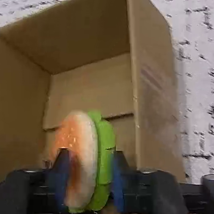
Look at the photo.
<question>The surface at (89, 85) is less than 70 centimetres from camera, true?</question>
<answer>Yes.</answer>
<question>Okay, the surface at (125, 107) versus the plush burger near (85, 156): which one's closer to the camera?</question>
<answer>The plush burger near (85, 156).</answer>
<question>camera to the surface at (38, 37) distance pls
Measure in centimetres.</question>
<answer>29.1 centimetres.</answer>
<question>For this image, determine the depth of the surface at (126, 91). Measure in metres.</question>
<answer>0.296 metres.</answer>
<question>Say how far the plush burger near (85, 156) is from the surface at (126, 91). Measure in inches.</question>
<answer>6.7 inches.</answer>
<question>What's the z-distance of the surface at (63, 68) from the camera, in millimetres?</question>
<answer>341 millimetres.</answer>
